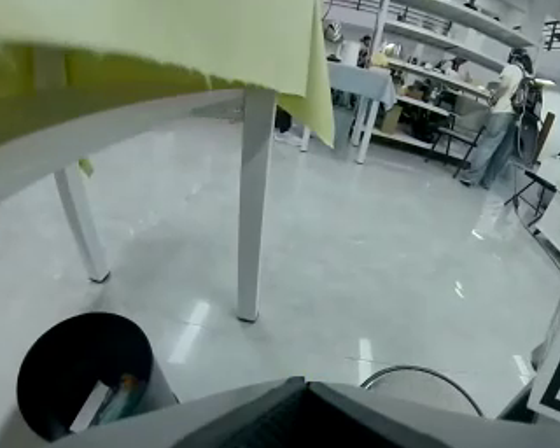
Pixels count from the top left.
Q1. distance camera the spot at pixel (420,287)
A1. approx. 0.90 meters

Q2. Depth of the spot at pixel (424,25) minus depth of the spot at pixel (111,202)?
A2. approx. 1.39 meters

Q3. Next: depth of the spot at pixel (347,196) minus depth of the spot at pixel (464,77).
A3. approx. -0.98 meters

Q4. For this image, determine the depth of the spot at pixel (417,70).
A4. approx. 2.56 meters

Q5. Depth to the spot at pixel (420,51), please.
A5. approx. 2.72 meters

